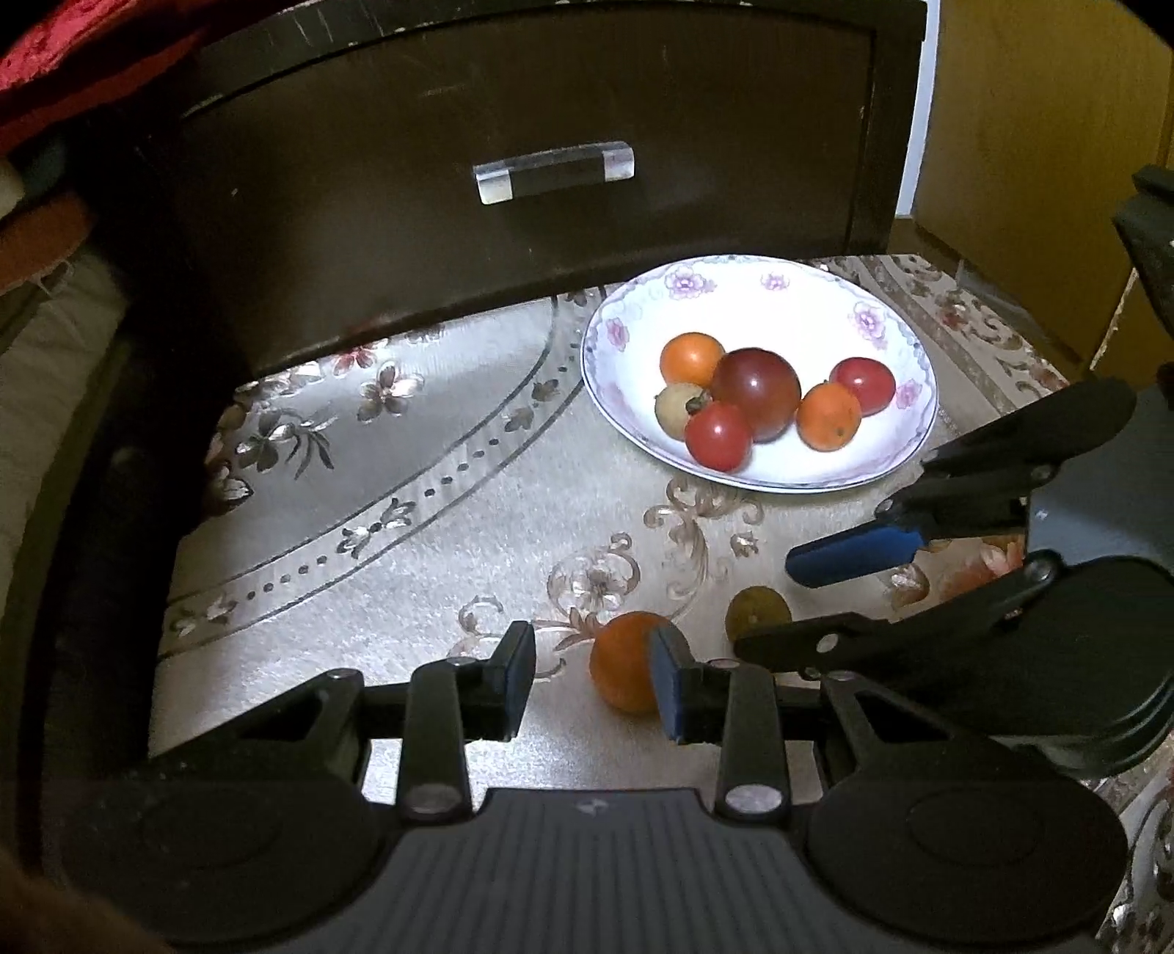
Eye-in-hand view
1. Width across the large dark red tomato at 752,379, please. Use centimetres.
Around 4.0 centimetres, I'd say.
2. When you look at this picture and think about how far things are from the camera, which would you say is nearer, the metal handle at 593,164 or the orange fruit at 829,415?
The orange fruit is closest.
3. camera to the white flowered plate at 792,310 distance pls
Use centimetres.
It's 29.1 centimetres away.
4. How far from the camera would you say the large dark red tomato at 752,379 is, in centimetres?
Estimated at 21.8 centimetres.
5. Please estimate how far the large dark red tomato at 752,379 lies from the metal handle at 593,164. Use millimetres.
I get 153 millimetres.
